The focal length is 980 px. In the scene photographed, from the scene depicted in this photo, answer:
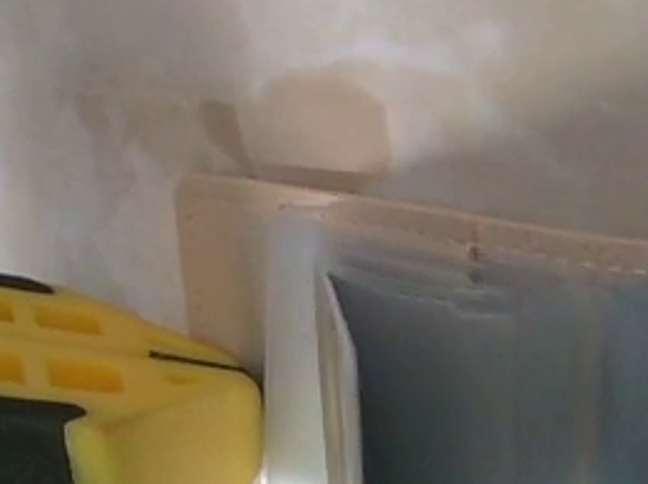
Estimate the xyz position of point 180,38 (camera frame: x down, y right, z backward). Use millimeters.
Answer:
(-32, -22, -153)

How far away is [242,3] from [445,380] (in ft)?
0.200

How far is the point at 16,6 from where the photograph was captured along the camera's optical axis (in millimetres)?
188

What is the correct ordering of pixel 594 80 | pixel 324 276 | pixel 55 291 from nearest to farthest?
pixel 594 80 → pixel 324 276 → pixel 55 291

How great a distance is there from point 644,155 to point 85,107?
0.109 m

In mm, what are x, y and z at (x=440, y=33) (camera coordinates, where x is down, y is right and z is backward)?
(-25, 14, -116)

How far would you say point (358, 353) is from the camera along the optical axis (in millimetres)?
132

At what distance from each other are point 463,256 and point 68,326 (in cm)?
6.5

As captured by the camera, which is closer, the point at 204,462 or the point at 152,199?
the point at 204,462

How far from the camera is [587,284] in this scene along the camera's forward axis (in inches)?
4.12

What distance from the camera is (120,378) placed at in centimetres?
13.3

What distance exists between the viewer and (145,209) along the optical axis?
16.8 centimetres

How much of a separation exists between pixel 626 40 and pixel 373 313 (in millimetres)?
49

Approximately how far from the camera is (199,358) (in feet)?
0.491

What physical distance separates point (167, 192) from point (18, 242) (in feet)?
0.186

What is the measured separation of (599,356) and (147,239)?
8.9 cm

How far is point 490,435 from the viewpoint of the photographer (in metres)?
0.117

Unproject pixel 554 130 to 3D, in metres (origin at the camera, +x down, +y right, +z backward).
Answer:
(-0.012, 0.025, -0.107)

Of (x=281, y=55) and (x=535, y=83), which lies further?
(x=281, y=55)

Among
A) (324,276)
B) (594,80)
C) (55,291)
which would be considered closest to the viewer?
(594,80)

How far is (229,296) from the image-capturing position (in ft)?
0.507

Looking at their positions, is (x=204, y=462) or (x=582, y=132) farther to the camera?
(x=204, y=462)

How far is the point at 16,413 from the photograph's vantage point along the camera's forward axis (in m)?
0.112
